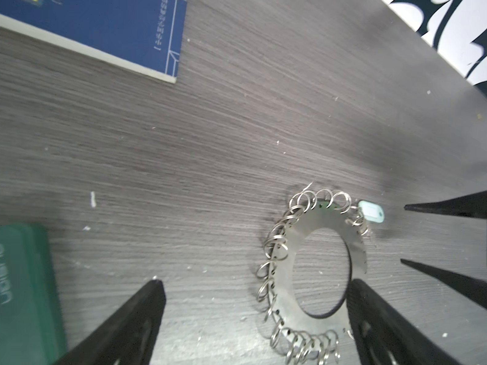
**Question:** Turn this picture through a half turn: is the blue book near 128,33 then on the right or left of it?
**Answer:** Right.

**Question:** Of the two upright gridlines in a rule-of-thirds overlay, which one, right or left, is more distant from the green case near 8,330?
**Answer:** Right.

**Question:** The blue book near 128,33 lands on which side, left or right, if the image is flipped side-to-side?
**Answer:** Right.

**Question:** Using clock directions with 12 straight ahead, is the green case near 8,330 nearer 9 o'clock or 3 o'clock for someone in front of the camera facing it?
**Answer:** 3 o'clock.

